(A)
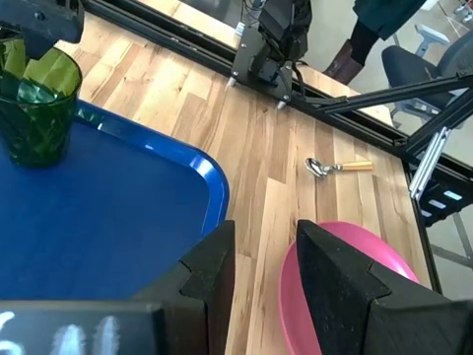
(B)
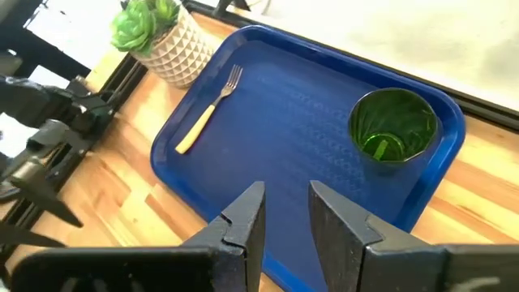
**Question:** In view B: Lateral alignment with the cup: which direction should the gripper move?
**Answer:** right

